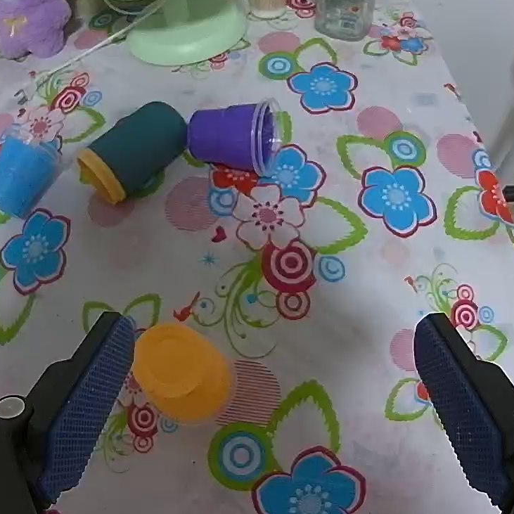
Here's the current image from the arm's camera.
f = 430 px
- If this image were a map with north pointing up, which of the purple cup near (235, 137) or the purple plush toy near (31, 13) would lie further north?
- The purple plush toy
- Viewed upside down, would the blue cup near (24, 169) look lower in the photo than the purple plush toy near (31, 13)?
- No
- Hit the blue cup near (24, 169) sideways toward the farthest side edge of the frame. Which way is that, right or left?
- Right
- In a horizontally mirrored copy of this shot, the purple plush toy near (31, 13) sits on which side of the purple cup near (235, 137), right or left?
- Right
